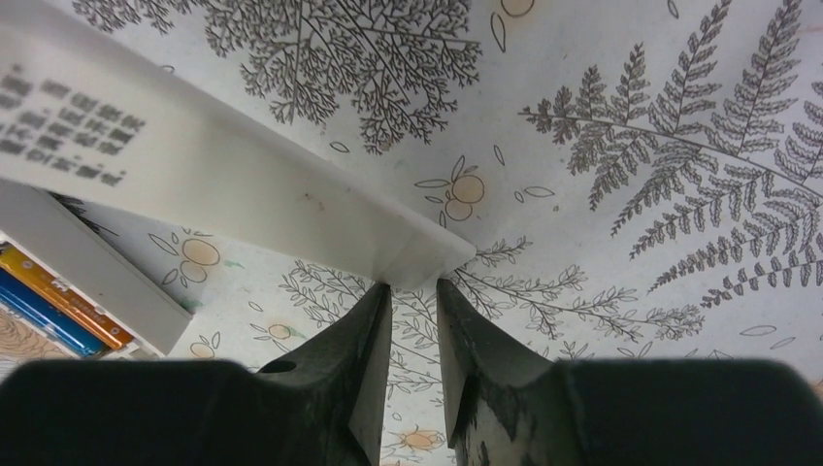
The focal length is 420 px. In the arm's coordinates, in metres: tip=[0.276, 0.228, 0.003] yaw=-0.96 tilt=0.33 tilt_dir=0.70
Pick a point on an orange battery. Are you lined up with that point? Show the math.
Orange battery: pixel (18, 264)
Spot straight below the gripper: (413, 289)
Offset right in the picture: about -0.115 m
Offset up in the picture: about 0.023 m
Picture right, in the arm's axes = (cos(yaw), sin(yaw)) = (cos(-0.96), sin(-0.96)) = (0.574, -0.819)
Picture up, in the arm's axes = (-sin(yaw), cos(yaw)) = (0.819, 0.574)
Move = offset right * picture right + offset up * picture up = -0.115 * (0.574, -0.819) + 0.023 * (0.819, 0.574) = (-0.047, 0.107) m
Target = tip + move = (0.276, 0.228) + (-0.047, 0.107) = (0.229, 0.335) m
Length of the move = sqrt((-0.047)^2 + 0.107^2) = 0.117 m
Lined up (within 0.02 m)? 0.117 >= 0.02, so no
